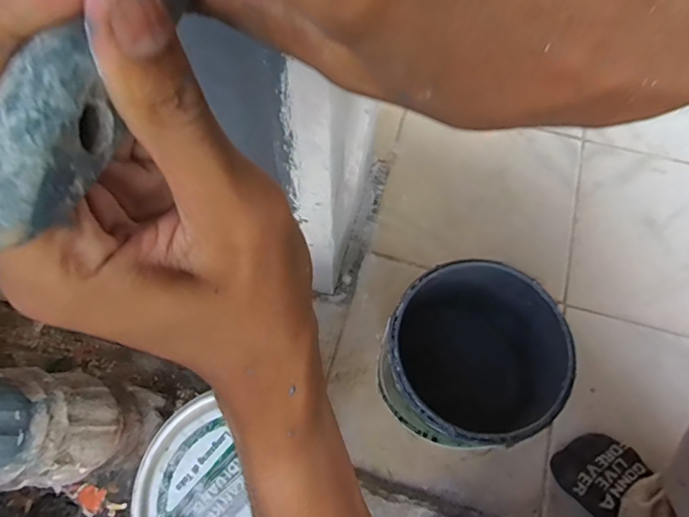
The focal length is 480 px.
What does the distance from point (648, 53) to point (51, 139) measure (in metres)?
0.150

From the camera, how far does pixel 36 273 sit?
11.2 centimetres

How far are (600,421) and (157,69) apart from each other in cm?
69.6

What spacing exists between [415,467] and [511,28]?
1.961ft

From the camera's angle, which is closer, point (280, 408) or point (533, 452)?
point (280, 408)

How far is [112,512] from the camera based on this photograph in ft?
1.831

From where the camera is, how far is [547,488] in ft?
1.998

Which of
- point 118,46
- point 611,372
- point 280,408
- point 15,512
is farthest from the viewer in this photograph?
point 611,372

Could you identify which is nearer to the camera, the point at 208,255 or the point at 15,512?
the point at 208,255

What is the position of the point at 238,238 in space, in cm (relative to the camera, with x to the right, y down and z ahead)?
(-2.8, -0.5, 12.8)

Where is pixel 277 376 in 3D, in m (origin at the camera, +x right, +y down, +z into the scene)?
(-0.022, 0.038, 0.158)

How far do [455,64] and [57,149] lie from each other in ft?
0.304

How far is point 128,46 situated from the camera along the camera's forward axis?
0.103 metres

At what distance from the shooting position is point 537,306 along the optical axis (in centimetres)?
51.9

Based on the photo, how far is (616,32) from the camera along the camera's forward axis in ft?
0.415

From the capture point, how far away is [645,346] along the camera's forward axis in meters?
0.679

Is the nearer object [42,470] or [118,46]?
[118,46]

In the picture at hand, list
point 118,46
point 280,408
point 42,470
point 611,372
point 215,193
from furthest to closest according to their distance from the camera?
point 611,372, point 42,470, point 280,408, point 215,193, point 118,46

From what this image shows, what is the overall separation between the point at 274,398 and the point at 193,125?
9.2cm

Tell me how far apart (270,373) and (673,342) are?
720mm

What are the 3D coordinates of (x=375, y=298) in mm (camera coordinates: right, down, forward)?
(45, 57, 690)

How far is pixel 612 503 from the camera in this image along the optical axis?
22.24 inches

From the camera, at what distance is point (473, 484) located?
1.990ft
